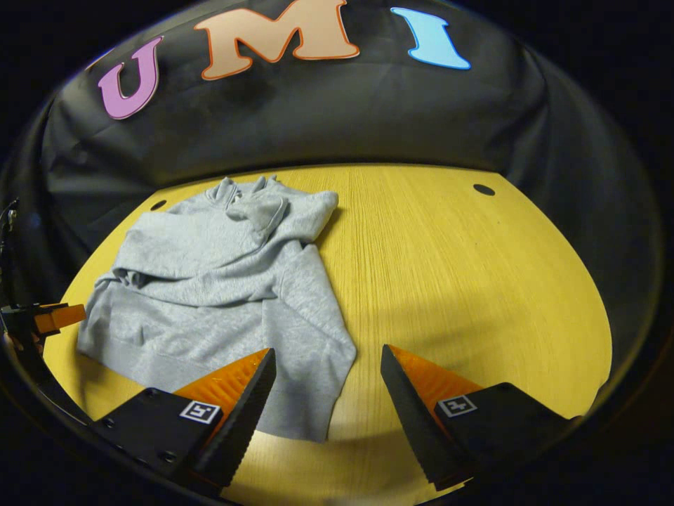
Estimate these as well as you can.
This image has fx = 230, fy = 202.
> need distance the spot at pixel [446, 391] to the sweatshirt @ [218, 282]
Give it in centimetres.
about 26.0 centimetres
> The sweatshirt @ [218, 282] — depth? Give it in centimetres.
about 24.5 centimetres
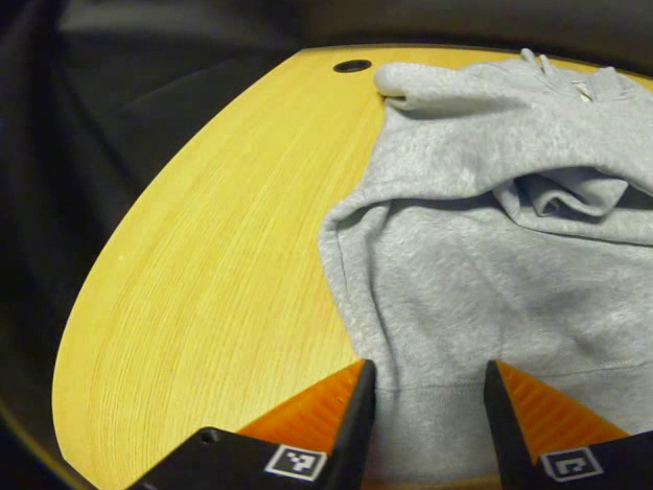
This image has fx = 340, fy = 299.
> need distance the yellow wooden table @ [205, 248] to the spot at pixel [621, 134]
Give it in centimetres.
about 34.5 centimetres
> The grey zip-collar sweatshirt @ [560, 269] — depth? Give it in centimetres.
about 14.0 centimetres
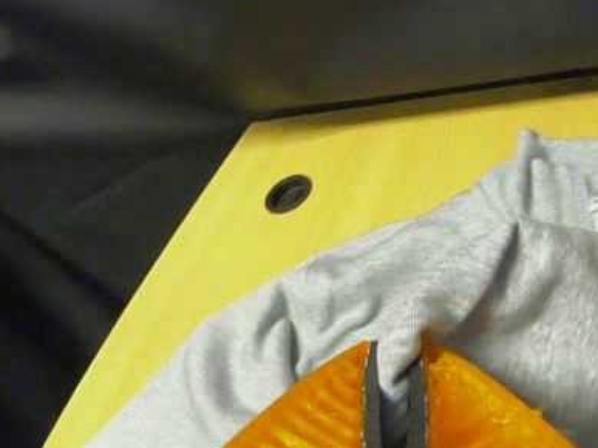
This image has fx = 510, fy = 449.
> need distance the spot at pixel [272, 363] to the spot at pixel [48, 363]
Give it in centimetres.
about 71.0 centimetres
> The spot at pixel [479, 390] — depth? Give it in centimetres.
about 10.9 centimetres
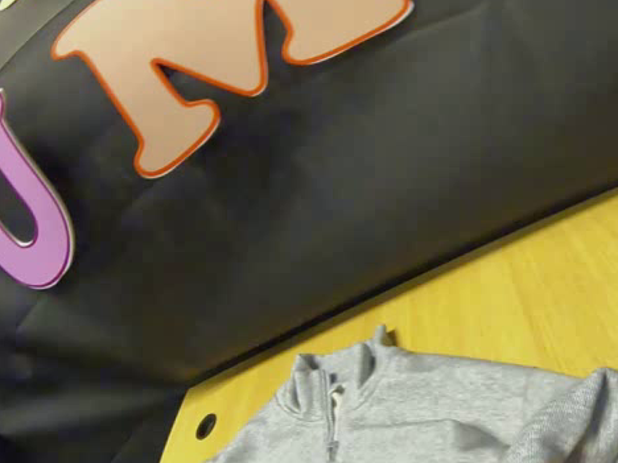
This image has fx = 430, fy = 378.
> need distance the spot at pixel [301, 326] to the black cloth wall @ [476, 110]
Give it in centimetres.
about 44.8 centimetres
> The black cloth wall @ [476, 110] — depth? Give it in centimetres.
about 45.1 centimetres
